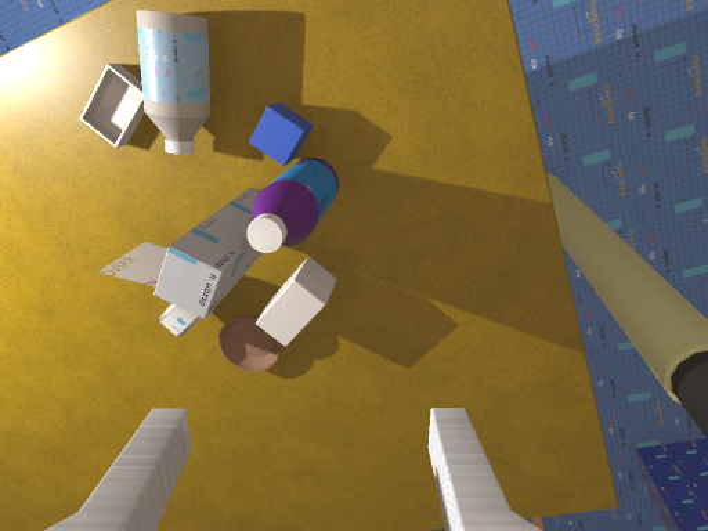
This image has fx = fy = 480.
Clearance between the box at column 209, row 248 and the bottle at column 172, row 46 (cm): 6.6
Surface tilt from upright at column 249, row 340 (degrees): 90
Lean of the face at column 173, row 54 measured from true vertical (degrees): 65
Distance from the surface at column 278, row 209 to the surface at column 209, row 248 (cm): 7.0
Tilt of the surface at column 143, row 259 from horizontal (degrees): 90
